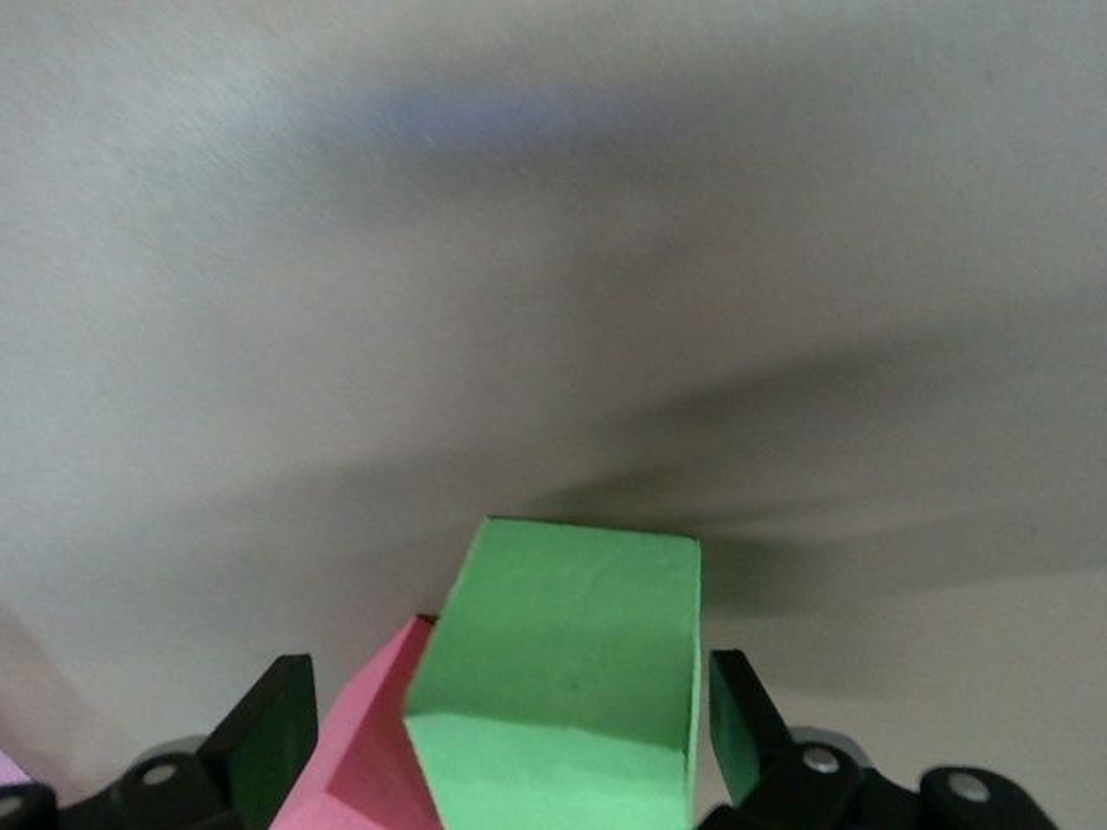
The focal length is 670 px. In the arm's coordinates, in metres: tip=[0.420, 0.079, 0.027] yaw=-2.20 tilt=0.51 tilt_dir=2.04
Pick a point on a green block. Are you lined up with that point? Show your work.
Green block: at (550, 713)
Going straight down, the gripper lands at: (513, 661)
Gap right in the picture ≈ 0.014 m
Gap up in the picture ≈ 0.014 m (as if seen from straight overhead; perspective puts the point's pixel below the landing spot)
Picture right, in the arm's axes = (cos(yaw), sin(yaw)) = (cos(-2.20), sin(-2.20)) = (-0.589, -0.808)
Picture up, in the arm's axes = (-sin(yaw), cos(yaw)) = (0.808, -0.589)
Move = gap right × picture right + gap up × picture up = 0.014 × (-0.589, -0.808) + 0.014 × (0.808, -0.589) = (0.003, -0.020) m
New position = tip + move = (0.420, 0.079) + (0.003, -0.020) = (0.423, 0.059) m
Distance to move = √(0.003² + (-0.020)²) = 0.02022 m
Lined up (within 0.02 m)? 0.02022 ≥ 0.02, so no
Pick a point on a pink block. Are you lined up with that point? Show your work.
Pink block: at (364, 782)
Going straight down, the gripper lands at: (513, 661)
Gap right in the picture ≈ -0.039 m
Gap up in the picture ≈ -0.043 m
Picture right, in the arm's axes = (cos(yaw), sin(yaw)) = (cos(-2.20), sin(-2.20)) = (-0.589, -0.808)
Picture up, in the arm's axes = (-sin(yaw), cos(yaw)) = (0.808, -0.589)
Move = gap right × picture right + gap up × picture up = -0.039 × (-0.589, -0.808) + (-0.043) × (0.808, -0.589) = (-0.012, 0.057) m
New position = tip + move = (0.420, 0.079) + (-0.012, 0.057) = (0.408, 0.136) m
Distance to move = √((-0.012)² + 0.057²) = 0.058 m
Lined up (within 0.02 m)? 0.058 ≥ 0.02, so no
